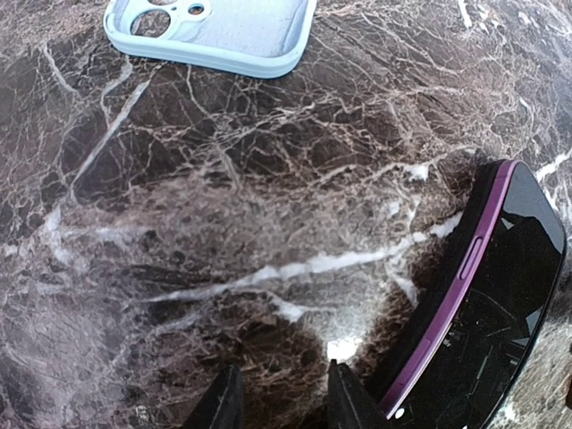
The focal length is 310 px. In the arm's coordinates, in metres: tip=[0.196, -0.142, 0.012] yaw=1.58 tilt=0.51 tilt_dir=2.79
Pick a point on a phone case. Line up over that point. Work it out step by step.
Phone case: at (255, 37)
Where the gripper would land: (282, 371)
Error right in the image: about -0.009 m
Error up in the image: about 0.119 m
Image right, in the arm's axes = (cos(yaw), sin(yaw)) = (cos(1.58), sin(1.58)) = (-0.009, 1.000)
Image up, in the arm's axes = (-sin(yaw), cos(yaw)) = (-1.000, -0.009)
Move = error right * image right + error up * image up = -0.009 * (-0.009, 1.000) + 0.119 * (-1.000, -0.009) = (-0.119, -0.010) m
Goal = tip + move = (0.196, -0.142) + (-0.119, -0.010) = (0.077, -0.152) m
Distance to move = sqrt((-0.119)^2 + (-0.010)^2) = 0.119 m
Lined up already (within 0.02 m)? 0.119 >= 0.02, so no
